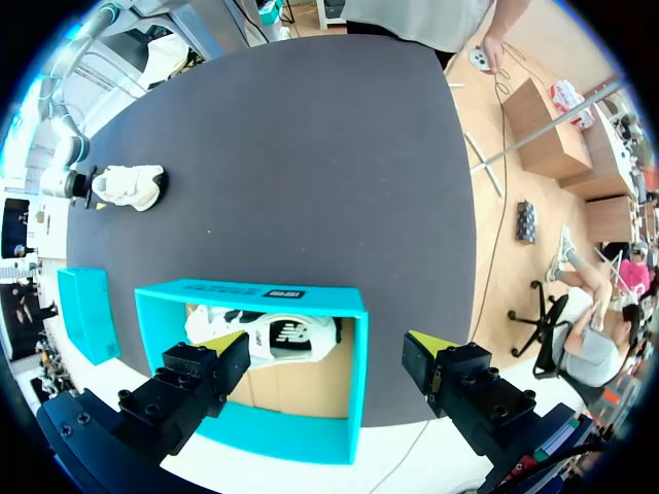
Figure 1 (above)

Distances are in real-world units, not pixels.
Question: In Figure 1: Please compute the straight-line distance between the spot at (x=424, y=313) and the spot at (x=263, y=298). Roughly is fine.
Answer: 0.28 meters.

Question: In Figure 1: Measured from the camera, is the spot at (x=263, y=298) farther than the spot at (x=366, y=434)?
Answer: No.

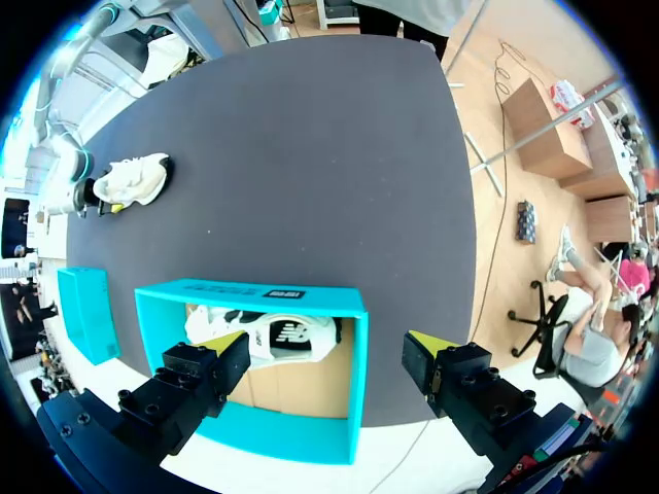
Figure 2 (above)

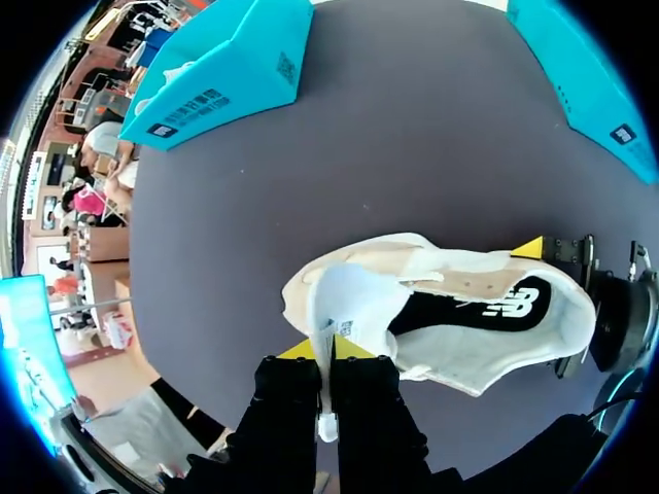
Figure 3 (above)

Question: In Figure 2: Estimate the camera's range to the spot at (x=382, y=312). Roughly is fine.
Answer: 0.37 meters.

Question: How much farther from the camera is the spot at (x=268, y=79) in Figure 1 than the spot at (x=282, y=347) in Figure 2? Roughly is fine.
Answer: 0.07 meters.

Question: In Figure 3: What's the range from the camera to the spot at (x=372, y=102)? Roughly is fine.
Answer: 0.21 meters.

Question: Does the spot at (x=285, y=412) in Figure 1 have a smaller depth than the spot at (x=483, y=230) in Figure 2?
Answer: Yes.

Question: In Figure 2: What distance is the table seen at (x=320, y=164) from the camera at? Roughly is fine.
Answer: 0.37 meters.

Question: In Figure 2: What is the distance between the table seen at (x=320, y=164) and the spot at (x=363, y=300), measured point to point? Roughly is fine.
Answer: 0.25 meters.

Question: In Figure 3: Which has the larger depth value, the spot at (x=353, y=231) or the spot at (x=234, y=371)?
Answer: The spot at (x=234, y=371).

